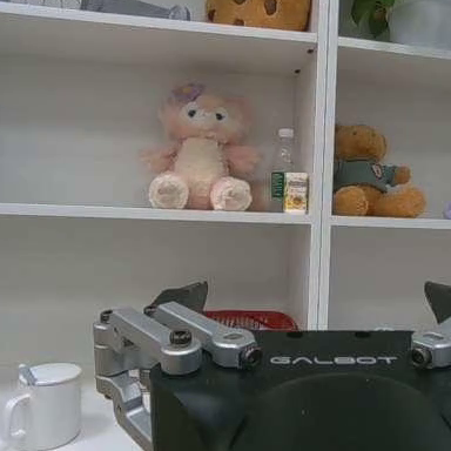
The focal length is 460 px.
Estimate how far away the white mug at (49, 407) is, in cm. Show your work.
Real span ~ 10.5 cm
Edge pixels: (5, 407), (81, 407)
Span in the image = 81 - 5 = 76 px
Distance from the camera = focal length * real span / span in the image = 460 * 10.5 / 76 = 63.6 cm
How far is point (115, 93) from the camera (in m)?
1.028
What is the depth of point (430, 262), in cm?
115.3
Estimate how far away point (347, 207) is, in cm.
89.3
